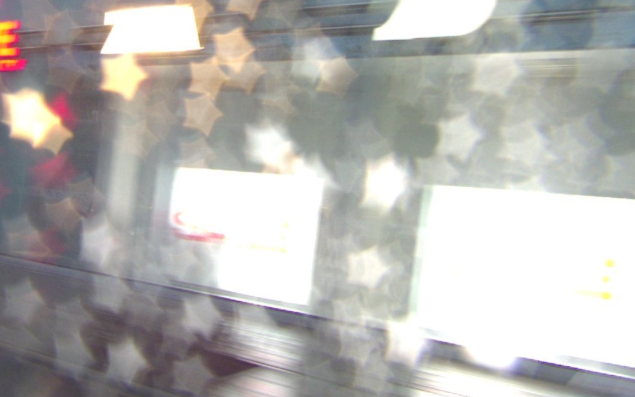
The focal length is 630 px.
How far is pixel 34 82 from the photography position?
1287 cm

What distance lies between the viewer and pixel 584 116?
8828 mm

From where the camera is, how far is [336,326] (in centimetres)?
976

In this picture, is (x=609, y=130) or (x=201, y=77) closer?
(x=201, y=77)

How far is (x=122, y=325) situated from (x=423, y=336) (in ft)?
15.1

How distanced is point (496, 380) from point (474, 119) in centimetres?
402

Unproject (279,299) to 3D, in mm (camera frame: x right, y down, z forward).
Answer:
(-632, 1560, 10098)

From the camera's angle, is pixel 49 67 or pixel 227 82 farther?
pixel 49 67

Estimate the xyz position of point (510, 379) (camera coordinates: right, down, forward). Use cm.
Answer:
(244, 226, 859)

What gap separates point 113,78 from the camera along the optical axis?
11.9m

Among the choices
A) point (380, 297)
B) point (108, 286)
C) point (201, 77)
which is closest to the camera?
point (201, 77)

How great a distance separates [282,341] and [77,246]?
10969 millimetres

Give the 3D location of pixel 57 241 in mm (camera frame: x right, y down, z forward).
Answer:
(-7353, 1143, 16860)

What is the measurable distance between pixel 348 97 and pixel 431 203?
277 centimetres

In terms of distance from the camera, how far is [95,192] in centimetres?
1172

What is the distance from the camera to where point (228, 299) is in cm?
1049

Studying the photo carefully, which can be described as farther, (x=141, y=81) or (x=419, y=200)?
(x=141, y=81)

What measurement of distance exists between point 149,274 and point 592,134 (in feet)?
27.1

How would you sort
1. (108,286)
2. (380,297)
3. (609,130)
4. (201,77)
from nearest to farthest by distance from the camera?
1. (201,77)
2. (609,130)
3. (108,286)
4. (380,297)

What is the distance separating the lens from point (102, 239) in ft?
38.8

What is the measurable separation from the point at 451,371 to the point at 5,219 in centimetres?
971

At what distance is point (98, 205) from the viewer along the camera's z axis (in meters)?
11.8

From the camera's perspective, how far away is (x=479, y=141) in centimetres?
1048
